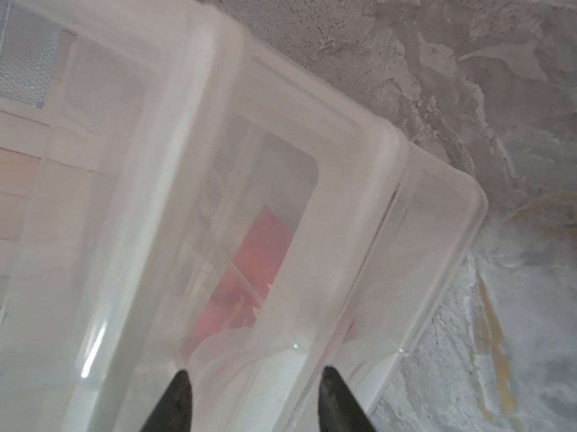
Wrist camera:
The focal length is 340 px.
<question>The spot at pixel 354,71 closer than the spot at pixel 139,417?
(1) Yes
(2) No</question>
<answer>(2) No</answer>
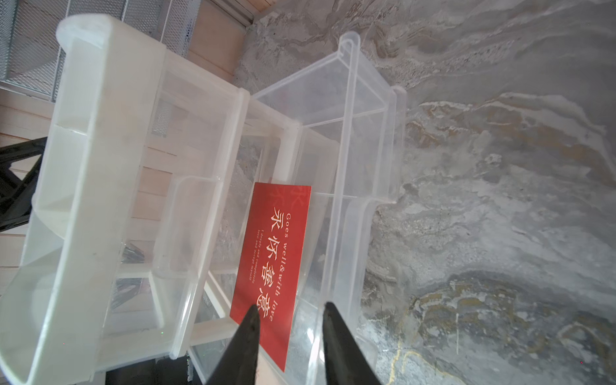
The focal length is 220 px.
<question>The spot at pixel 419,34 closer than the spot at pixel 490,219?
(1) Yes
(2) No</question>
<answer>(2) No</answer>
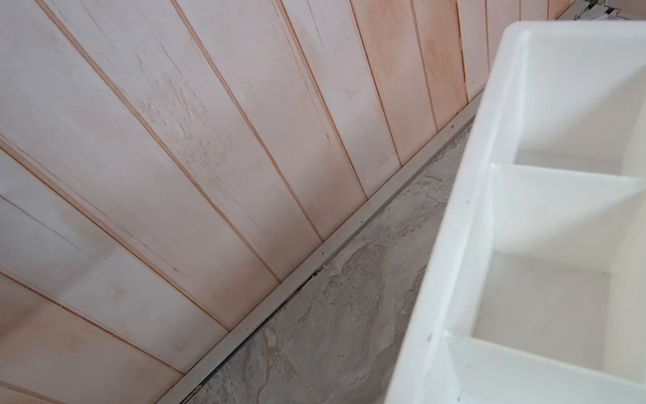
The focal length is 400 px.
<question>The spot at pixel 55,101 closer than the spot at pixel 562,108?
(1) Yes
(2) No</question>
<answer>(2) No</answer>
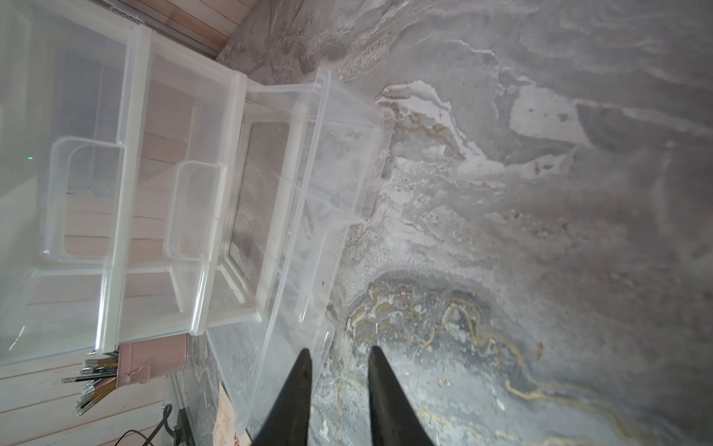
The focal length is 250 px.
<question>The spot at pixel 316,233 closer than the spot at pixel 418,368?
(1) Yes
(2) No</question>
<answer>(2) No</answer>
